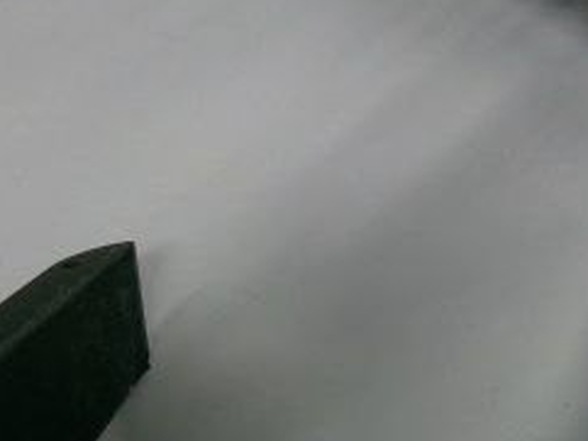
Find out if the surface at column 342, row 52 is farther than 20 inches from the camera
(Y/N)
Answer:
N
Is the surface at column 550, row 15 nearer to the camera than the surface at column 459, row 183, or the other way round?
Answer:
In the depth comparison of the surface at column 459, row 183 and the surface at column 550, row 15, the closer one is the surface at column 459, row 183.
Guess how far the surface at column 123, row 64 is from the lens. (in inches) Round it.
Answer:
The depth of the surface at column 123, row 64 is 6 inches.
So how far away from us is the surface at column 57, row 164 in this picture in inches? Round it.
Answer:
Relative to the camera, the surface at column 57, row 164 sits at a depth of 6 inches.
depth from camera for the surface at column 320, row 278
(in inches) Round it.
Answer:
The surface at column 320, row 278 sits 5 inches from the camera.
